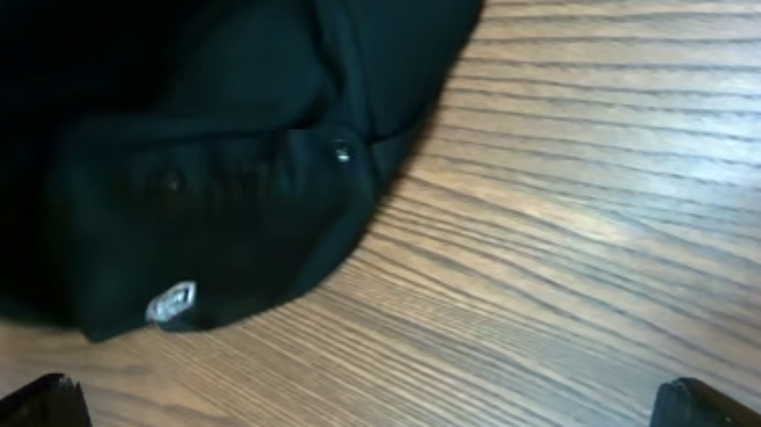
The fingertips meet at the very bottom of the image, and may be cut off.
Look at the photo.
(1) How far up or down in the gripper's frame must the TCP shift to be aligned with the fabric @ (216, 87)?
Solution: down: 3.3 cm
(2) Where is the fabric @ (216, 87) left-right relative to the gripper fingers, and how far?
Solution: left: 7.9 cm
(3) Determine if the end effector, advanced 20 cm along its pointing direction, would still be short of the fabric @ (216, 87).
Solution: yes
